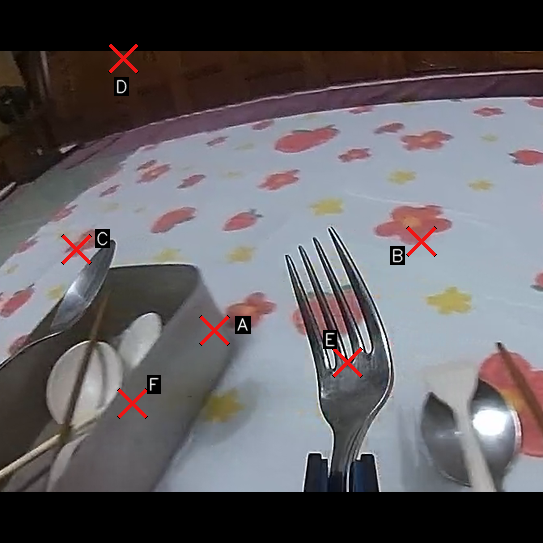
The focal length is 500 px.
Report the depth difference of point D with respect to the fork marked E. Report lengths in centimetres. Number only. 149.9
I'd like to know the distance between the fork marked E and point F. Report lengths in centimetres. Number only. 13.0
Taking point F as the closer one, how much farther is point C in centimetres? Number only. 33.4
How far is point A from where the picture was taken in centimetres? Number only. 28.5
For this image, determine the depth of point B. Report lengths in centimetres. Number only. 33.9
